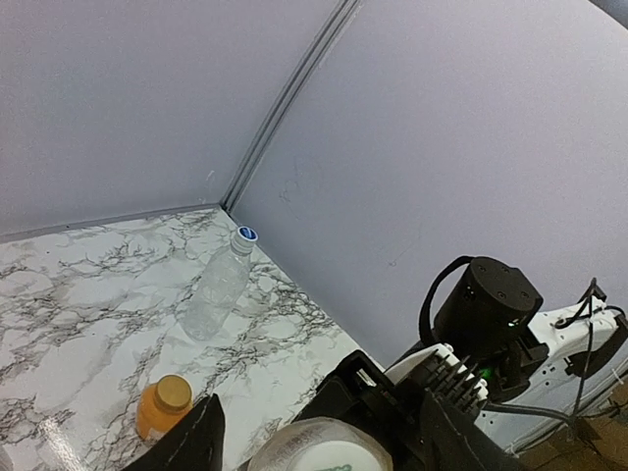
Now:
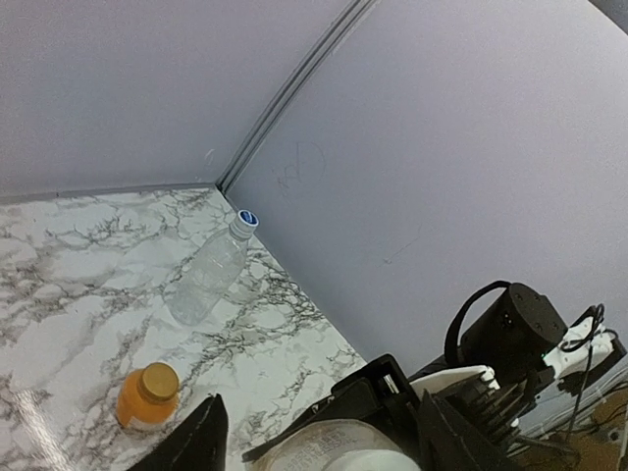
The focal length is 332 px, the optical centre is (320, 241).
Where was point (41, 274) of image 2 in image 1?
[57, 302]
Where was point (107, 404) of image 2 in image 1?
[127, 419]
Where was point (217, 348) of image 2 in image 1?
[230, 361]
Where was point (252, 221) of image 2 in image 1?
[251, 236]
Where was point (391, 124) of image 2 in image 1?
[382, 129]
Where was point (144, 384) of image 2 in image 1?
[159, 396]
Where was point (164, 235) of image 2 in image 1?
[172, 256]
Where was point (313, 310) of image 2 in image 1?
[323, 318]
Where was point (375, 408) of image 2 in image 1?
moved
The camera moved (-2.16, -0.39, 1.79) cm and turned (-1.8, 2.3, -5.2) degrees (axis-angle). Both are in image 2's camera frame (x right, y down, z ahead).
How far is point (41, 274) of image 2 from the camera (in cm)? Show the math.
Same point in image 1: (57, 302)
Lens distortion: too large to triangulate
Depth by eye: about 35.5 cm
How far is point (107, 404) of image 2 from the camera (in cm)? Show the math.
Same point in image 1: (127, 419)
Lens distortion: too large to triangulate
Depth by eye: about 31.1 cm
